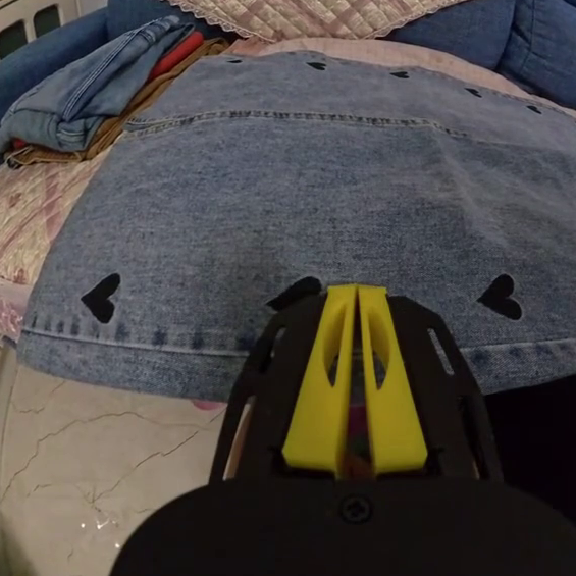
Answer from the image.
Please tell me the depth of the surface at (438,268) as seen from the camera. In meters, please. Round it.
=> 0.55 m or so.
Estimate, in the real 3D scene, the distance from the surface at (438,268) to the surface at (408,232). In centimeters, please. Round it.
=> Close to 11 cm.
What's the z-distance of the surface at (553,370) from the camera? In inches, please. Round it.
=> Its depth is about 15 in.
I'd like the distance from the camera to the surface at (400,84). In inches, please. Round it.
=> Somewhere near 44 in.
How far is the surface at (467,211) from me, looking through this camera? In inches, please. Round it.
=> The surface at (467,211) sits about 25 in away.
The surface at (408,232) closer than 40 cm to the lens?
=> no
